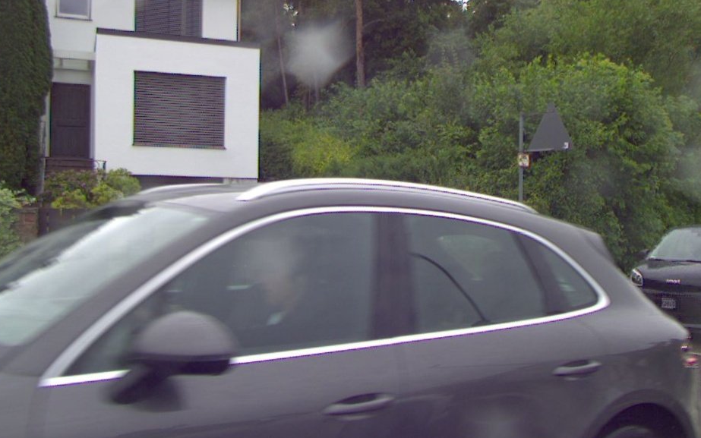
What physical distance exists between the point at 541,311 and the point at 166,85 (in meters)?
16.7

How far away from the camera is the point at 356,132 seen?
67.6 feet

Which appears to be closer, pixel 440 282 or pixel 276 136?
pixel 440 282

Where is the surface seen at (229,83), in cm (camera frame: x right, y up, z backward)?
(-311, 336, -1919)

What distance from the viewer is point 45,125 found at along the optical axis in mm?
20528

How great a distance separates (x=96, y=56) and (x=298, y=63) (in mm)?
19090

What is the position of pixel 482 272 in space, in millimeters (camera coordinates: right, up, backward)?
(491, -191, -2783)

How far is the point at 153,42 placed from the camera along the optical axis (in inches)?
728

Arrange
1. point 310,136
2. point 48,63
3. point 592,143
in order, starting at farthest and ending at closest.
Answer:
1. point 310,136
2. point 48,63
3. point 592,143

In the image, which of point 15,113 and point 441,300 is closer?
point 441,300

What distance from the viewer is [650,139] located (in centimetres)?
1456

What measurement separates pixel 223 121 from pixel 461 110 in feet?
19.9

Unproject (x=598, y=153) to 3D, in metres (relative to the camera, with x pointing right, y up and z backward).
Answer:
(4.65, 1.18, -14.07)

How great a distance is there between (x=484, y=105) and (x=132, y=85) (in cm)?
859

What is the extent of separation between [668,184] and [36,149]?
48.8ft

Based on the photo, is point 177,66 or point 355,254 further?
point 177,66

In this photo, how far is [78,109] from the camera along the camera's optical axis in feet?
68.3

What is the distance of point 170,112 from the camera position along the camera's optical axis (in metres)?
18.8

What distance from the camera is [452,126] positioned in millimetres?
17032

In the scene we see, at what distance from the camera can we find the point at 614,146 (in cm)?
1390

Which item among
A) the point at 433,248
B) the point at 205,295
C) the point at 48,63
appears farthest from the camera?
the point at 48,63

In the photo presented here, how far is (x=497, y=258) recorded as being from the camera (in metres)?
2.87

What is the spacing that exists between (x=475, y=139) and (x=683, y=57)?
10334mm
